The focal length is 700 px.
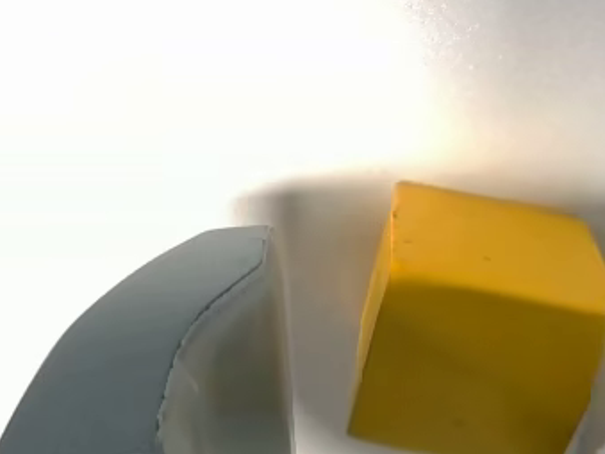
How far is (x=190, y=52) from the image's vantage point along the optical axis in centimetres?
14.6

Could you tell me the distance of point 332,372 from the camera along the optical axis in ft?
0.582

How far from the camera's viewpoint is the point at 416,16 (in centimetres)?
13.7

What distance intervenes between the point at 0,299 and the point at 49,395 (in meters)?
0.110

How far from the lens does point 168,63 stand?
148mm

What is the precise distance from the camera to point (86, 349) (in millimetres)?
91

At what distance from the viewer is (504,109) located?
0.142m

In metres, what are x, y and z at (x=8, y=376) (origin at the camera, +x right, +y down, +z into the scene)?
(-0.085, 0.043, 0.195)

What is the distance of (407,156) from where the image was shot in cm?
14.9

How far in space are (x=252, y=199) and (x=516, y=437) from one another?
76 mm

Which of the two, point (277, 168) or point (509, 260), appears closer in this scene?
point (509, 260)

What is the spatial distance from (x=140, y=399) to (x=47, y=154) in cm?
9.6

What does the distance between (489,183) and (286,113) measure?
0.147ft

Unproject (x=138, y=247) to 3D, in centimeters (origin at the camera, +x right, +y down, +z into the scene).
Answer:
(-4.0, 0.5, 16.9)

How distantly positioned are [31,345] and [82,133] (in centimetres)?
6.8

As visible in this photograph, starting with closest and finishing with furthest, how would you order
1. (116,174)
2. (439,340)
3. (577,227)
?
(439,340), (577,227), (116,174)

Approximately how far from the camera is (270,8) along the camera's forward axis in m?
0.140

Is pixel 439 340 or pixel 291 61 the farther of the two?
pixel 291 61

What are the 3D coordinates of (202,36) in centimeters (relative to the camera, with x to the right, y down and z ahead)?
(-2.0, -3.8, 14.5)

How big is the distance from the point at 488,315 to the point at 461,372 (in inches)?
0.46

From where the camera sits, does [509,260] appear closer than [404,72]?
Yes

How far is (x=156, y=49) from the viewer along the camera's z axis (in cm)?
14.7

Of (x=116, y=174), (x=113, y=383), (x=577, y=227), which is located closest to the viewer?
(x=113, y=383)
